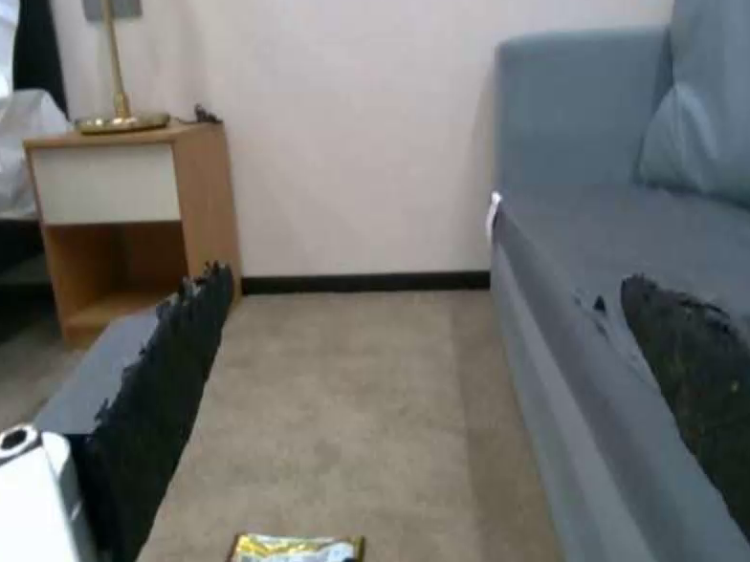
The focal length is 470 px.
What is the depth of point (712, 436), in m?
0.092
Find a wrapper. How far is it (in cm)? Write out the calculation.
Location: (293, 559)
Edges: (229, 558), (361, 561)
Apparent span = √((361 − 229)² + (561 − 558)²) = 132 px
True span ≈ 19.9 cm
Distance = focal length × true span / apparent span = 470 × 19.9 / 132 = 70.9 cm
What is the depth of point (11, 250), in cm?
123.0
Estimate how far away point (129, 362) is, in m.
0.084
